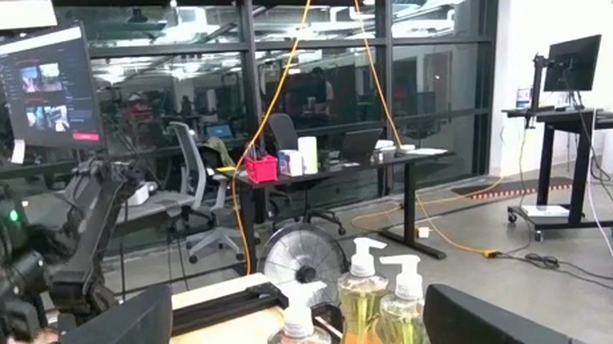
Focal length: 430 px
In gripper-forward terms, how far away is the bottle located at [361, 282] from the tips? A rough figure will do.
Answer:
About 38 centimeters
Looking at the image, how far left or right of the fingertips is the bottle located at [361, 282]? A rough figure will do.
Answer:
11 centimeters to the right
